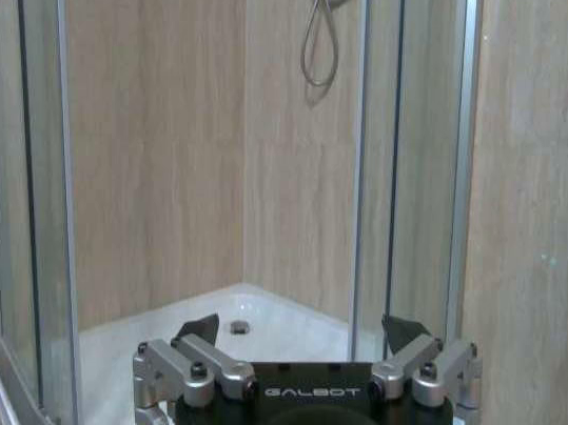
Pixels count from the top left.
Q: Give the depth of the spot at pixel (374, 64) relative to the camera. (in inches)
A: 22.8 in.
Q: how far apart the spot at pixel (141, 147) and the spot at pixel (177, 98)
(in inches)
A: 7.5 in.
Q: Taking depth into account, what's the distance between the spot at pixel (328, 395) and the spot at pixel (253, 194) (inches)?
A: 50.7 in.
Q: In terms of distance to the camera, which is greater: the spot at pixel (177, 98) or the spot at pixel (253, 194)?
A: The spot at pixel (253, 194).
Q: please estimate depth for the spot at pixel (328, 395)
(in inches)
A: 4.9 in.
